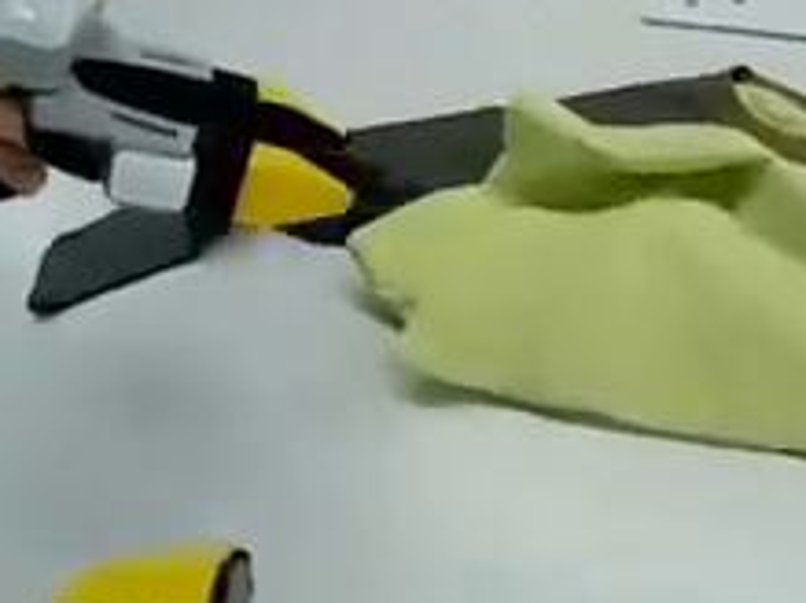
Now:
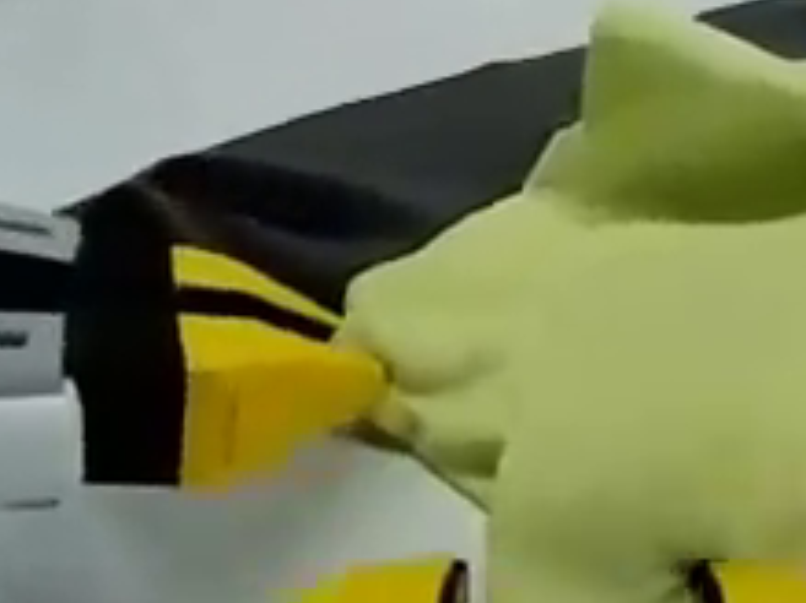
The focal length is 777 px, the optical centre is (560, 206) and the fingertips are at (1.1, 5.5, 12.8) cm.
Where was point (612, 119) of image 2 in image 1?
[516, 151]
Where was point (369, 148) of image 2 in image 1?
[410, 150]
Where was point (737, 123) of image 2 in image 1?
[569, 160]
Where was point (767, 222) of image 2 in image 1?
[576, 213]
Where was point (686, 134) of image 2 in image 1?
[545, 163]
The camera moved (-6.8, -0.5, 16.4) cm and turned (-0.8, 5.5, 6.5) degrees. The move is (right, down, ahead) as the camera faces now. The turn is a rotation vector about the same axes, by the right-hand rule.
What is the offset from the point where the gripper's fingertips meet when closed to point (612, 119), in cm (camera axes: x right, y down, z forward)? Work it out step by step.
Match in image 1: (516, 151)
Lens distortion: small
Without the rotation = (516, 151) rotated by (0.8, -5.5, -6.5) degrees = (434, 149)
Shift in x = 434 - 612 = -178 px
Pixels from centre = 434 - 560 = -126 px
Depth = (focal length * move right - pixels from centre * move ahead) / shift = (777 * (-6.8) - (-126) * 16.4) / (-178) = (-5283.6 - (-2066.4)) / (-178) = -3217.2 / (-178) = 18.1 cm
Right of the camera = (x - centre x) * depth / focal length = (612 - 560) * 18.1 / 777 = 1.2 cm
Down from the camera = (y - centre y) * depth / focal length = (119 - 206) * 18.1 / 777 = -2.0 cm
Offset = (right, down, depth) - fingertips = (1.2, -2.0, 18.1) - (1.1, 5.5, 12.8) = (0.1, -7.5, 5.3) cm
Between the fingers? no
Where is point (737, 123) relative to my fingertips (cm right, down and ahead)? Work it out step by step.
Match in image 1: (569, 160)
Lens distortion: small
Without the rotation = (569, 160) rotated by (0.8, -5.5, -6.5) degrees = (488, 152)
Shift in x = 488 - 737 = -249 px
Pixels from centre = 488 - 560 = -72 px
Depth = (focal length * move right - pixels from centre * move ahead) / shift = (777 * (-6.8) - (-72) * 16.4) / (-249) = (-5283.6 - (-1180.8)) / (-249) = -4102.8 / (-249) = 16.5 cm
Right of the camera = (x - centre x) * depth / focal length = (737 - 560) * 16.5 / 777 = 3.8 cm
Down from the camera = (y - centre y) * depth / focal length = (123 - 206) * 16.5 / 777 = -1.8 cm
Offset = (right, down, depth) - fingertips = (3.8, -1.8, 16.5) - (1.1, 5.5, 12.8) = (2.7, -7.3, 3.7) cm
Between the fingers? no
